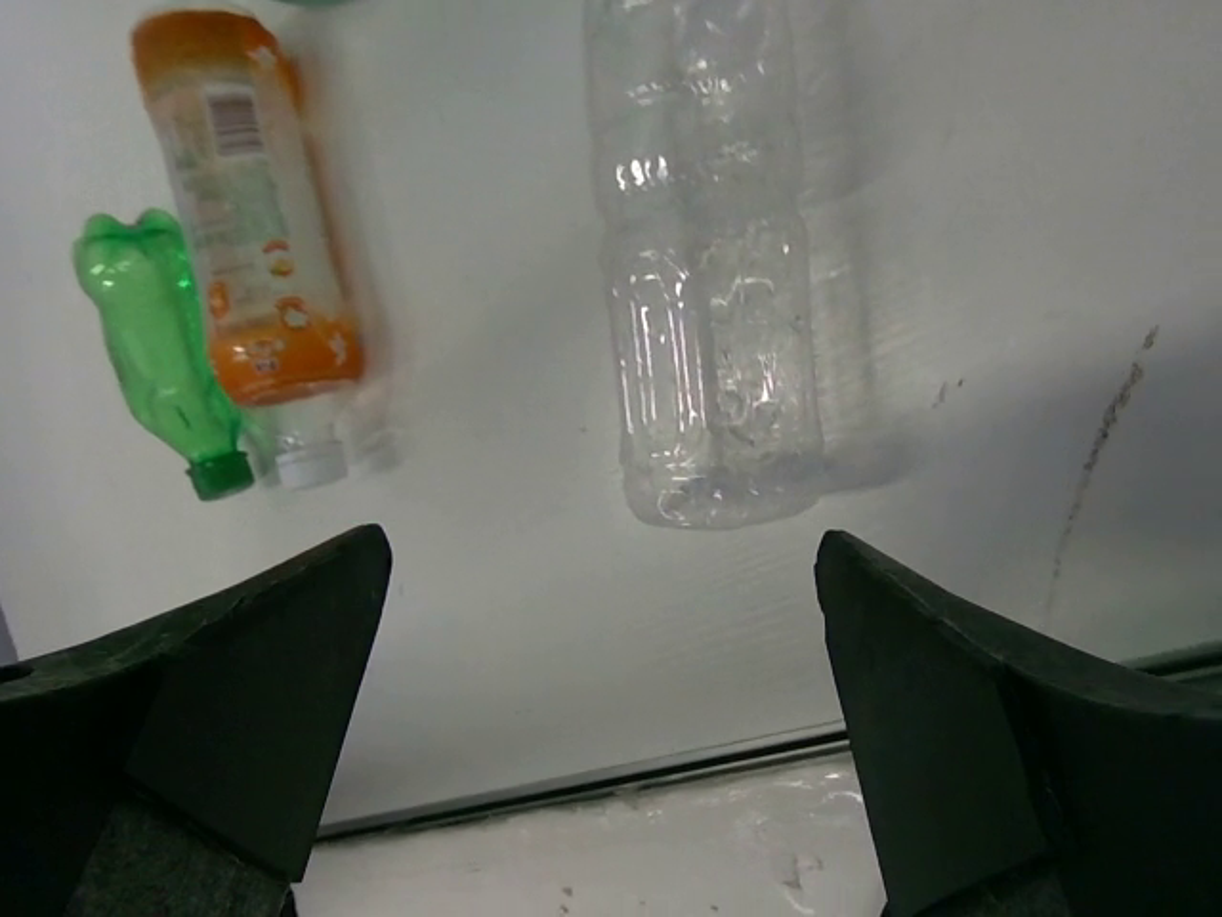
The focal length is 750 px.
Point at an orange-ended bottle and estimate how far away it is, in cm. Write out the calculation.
Location: (218, 85)
Endpoints: (194, 260), (325, 226)
Span in pixels = √((325 - 194)² + (260 - 226)²) = 135 px
Real span ≈ 5.8 cm
Distance = focal length · real span / span in pixels = 750 · 5.8 / 135 = 32.2 cm
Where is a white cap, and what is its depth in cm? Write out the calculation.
Location: (312, 467)
Endpoints: (278, 474), (345, 458)
Span in pixels = √((345 - 278)² + (474 - 458)²) = 69 px
Real span ≈ 3.0 cm
Distance = focal length · real span / span in pixels = 750 · 3.0 / 69 = 32.6 cm
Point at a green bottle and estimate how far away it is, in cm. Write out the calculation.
Location: (134, 268)
Endpoints: (119, 221), (205, 498)
Span in pixels = √((205 - 119)² + (498 - 221)²) = 290 px
Real span ≈ 15.5 cm
Distance = focal length · real span / span in pixels = 750 · 15.5 / 290 = 40.1 cm
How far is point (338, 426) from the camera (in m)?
0.39
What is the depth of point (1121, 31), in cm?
19.3
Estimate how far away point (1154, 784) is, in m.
0.05
